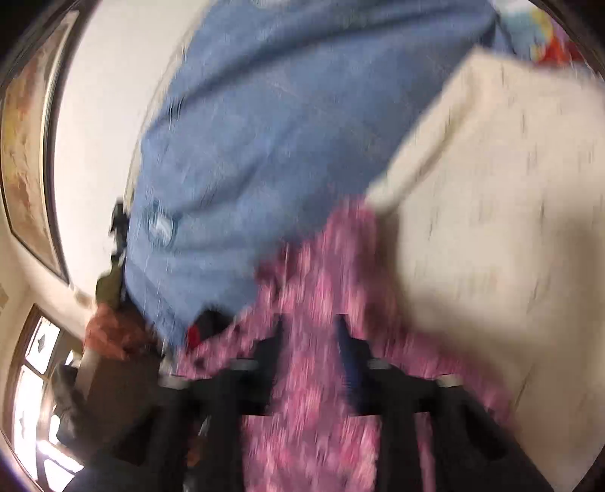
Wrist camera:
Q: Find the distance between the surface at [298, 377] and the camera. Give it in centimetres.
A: 20.4 centimetres, roughly.
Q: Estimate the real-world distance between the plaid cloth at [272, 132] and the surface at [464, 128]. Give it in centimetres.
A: My estimate is 25.9 centimetres.
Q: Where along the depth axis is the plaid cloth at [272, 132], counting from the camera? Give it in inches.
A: Estimated at 12.0 inches.
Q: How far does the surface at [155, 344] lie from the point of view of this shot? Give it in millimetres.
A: Somewhere near 701 millimetres.
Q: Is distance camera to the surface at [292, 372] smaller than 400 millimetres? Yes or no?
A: yes
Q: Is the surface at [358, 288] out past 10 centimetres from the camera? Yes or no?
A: yes
